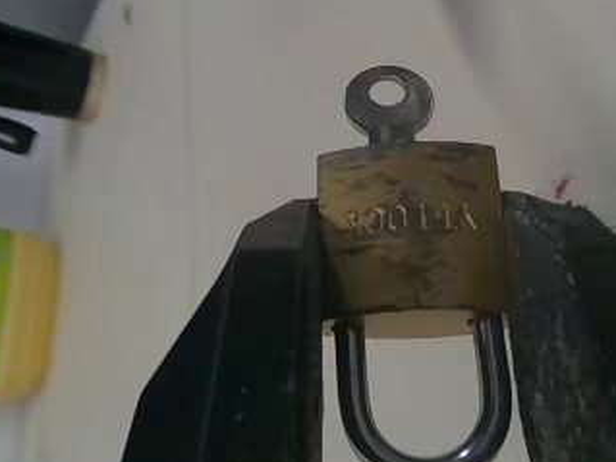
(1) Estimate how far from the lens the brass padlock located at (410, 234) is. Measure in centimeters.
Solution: 9.2 centimeters or so.
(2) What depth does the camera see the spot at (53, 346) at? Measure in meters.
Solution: Depth: 0.599 meters.
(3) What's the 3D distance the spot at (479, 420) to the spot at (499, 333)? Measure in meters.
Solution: Around 0.011 meters.
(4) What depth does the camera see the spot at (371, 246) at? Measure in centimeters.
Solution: 9.2 centimeters.
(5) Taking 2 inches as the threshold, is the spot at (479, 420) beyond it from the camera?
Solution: yes
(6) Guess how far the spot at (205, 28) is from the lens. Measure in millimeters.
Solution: Close to 413 millimeters.
